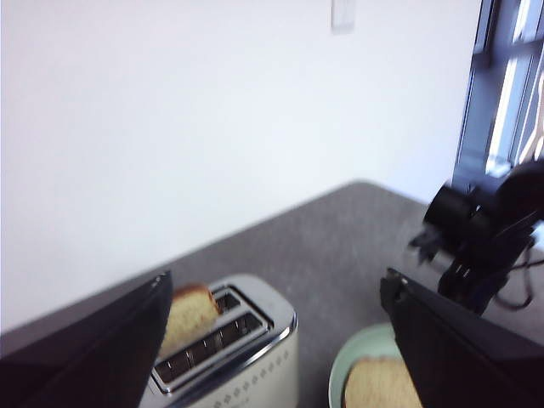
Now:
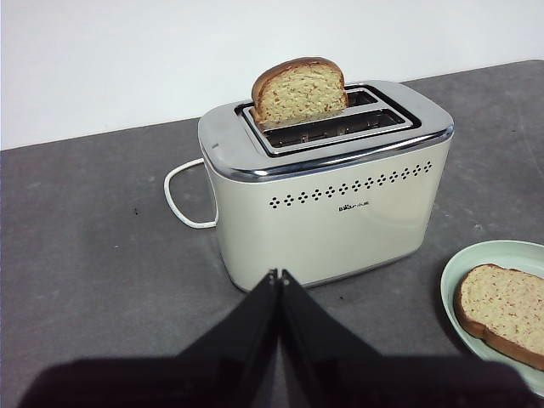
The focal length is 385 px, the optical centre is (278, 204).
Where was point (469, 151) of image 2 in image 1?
[322, 285]
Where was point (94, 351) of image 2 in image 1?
out of view
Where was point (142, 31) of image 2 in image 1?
[15, 243]
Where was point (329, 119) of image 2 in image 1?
[206, 335]
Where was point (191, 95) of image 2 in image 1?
[72, 281]
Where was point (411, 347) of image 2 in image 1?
out of view
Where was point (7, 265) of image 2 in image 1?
out of view
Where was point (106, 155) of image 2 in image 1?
out of view
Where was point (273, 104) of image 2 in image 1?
hidden
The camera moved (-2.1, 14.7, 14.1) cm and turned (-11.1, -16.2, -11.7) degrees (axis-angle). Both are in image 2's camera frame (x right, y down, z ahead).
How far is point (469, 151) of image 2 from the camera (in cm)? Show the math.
Match in image 1: (322, 285)
Lens distortion: small
With the camera's turn undone = (322, 285) rotated by (11.1, 16.2, 11.7) degrees = (425, 231)
Shift in y = 231 - 151 = 80 px
Pixels from centre = 231 - 204 = 27 px
Depth = (focal length * move down - pixels from centre * move ahead) / shift = (385 * 14.7 - 27 * 14.1) / 80 = (5659.5 - 380.7) / 80 = 5278.8 / 80 = 66.0 cm
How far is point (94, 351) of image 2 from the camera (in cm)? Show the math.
Match in image 1: out of view, so can't triangulate
Estimated depth ~ 40.2 cm
